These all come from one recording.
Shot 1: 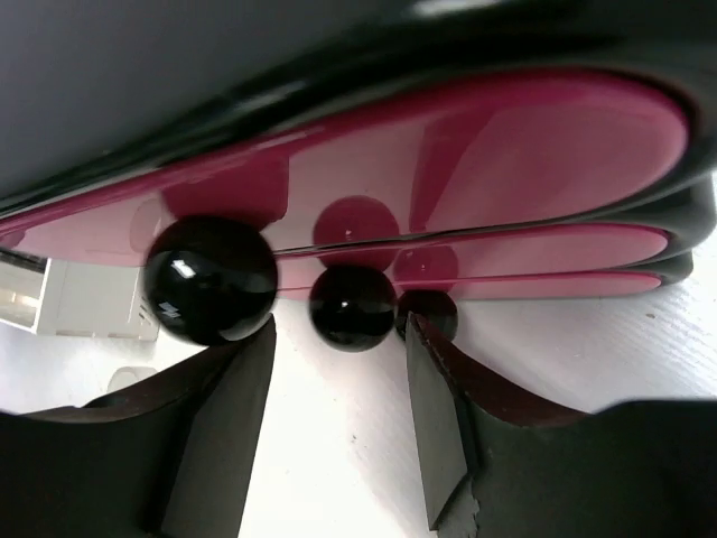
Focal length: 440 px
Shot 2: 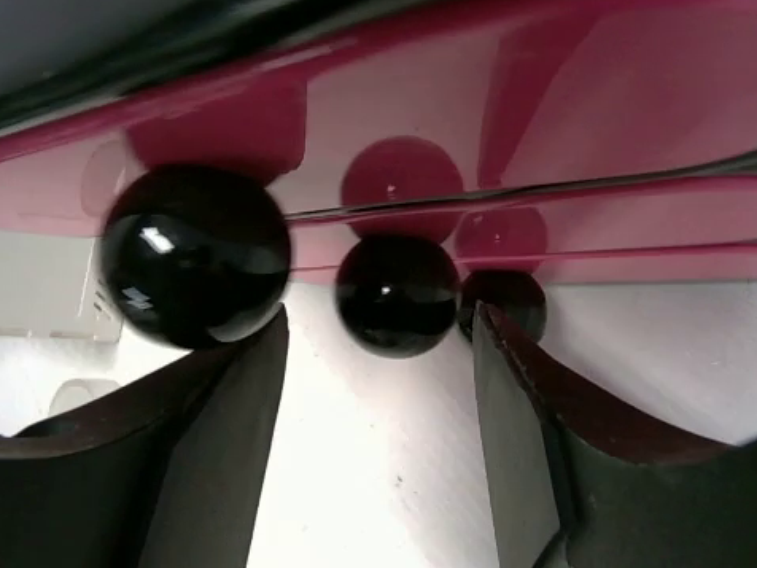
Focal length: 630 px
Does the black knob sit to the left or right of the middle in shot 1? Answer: left
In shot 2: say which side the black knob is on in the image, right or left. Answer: left
